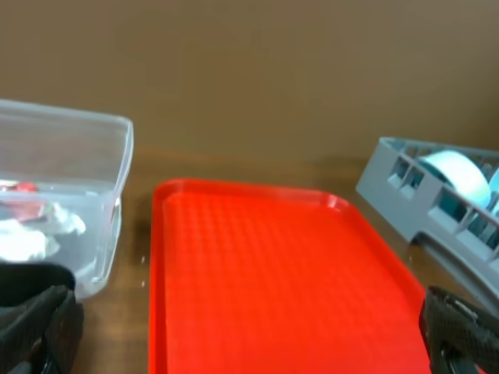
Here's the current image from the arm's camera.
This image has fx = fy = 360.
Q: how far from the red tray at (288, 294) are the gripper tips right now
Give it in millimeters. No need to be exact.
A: 285
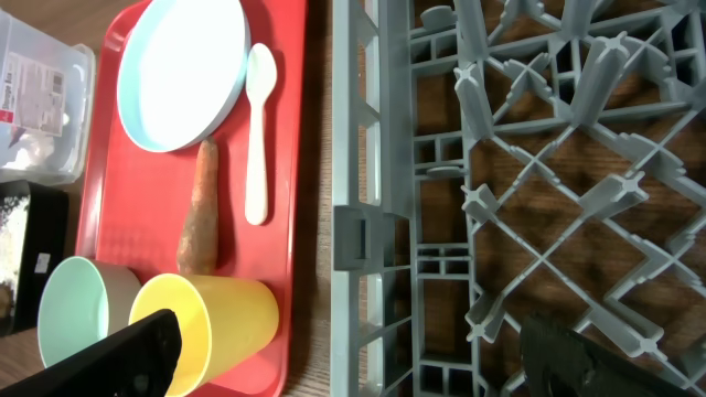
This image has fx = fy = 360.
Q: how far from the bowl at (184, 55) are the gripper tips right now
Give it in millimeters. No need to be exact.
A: 379
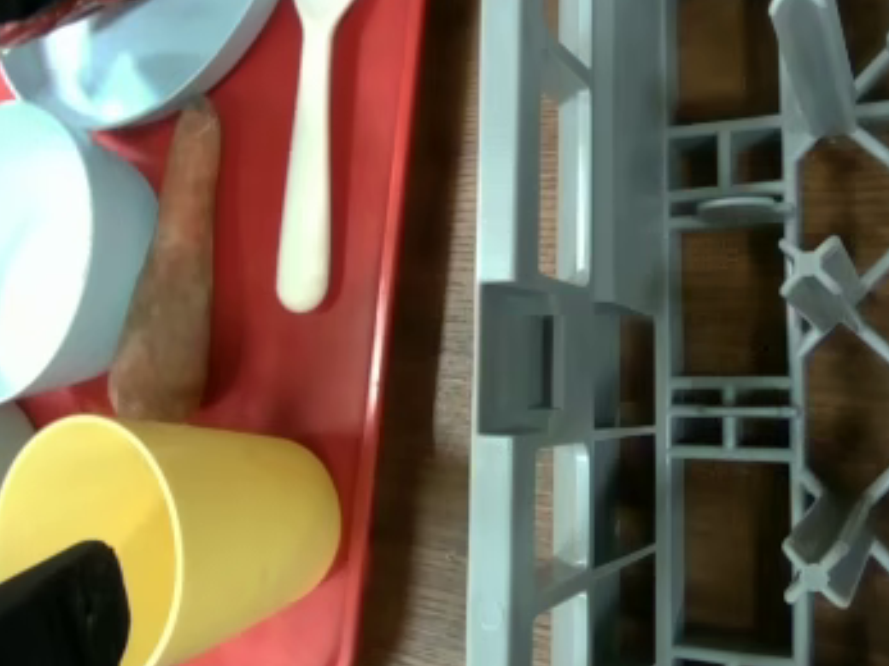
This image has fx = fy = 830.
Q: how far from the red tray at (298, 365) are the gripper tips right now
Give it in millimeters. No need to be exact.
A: 222
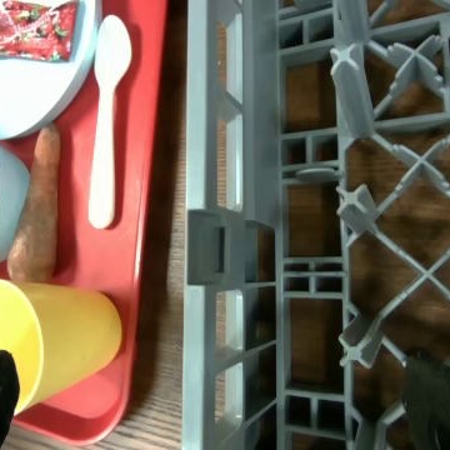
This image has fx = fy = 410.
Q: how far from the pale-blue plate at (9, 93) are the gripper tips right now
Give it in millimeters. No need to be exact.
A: 357
